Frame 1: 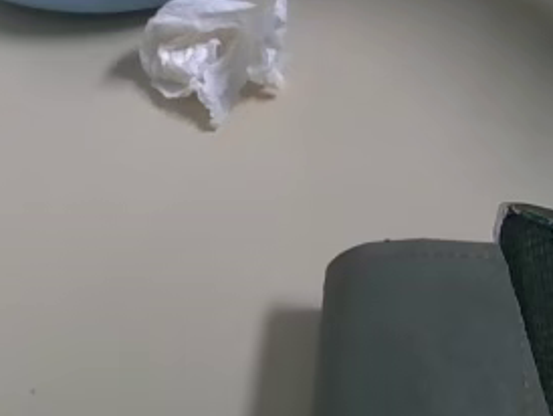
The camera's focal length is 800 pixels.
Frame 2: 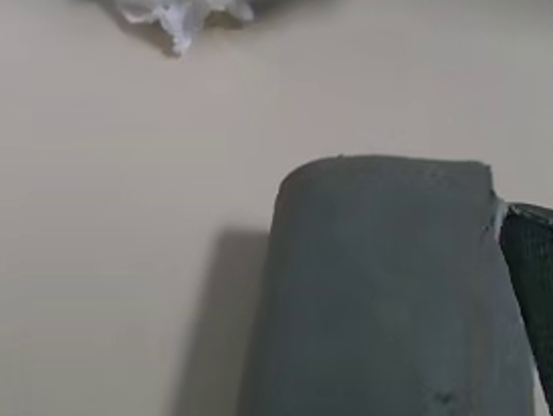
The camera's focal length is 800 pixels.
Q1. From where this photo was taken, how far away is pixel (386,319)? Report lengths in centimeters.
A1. approximately 17.5 cm

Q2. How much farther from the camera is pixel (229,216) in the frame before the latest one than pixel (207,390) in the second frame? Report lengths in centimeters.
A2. 5.7 cm

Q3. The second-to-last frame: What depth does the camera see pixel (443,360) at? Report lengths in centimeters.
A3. approximately 18.6 cm

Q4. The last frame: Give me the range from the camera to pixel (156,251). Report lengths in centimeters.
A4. approximately 22.1 cm

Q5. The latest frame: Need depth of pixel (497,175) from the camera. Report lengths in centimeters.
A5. approximately 25.2 cm

